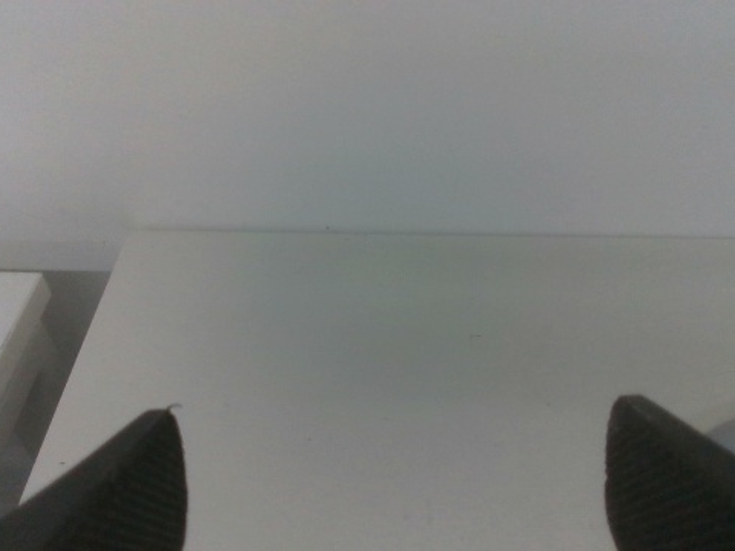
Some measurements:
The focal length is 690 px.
The actual distance between the spot at (196, 334) and the spot at (476, 424) is close to 8.8 inches.
Out of the spot at (156, 508) and the spot at (2, 392), the one further from the camera is the spot at (2, 392).
Of the two, the spot at (476, 424) and the spot at (35, 215), the one nearest the camera is the spot at (476, 424).
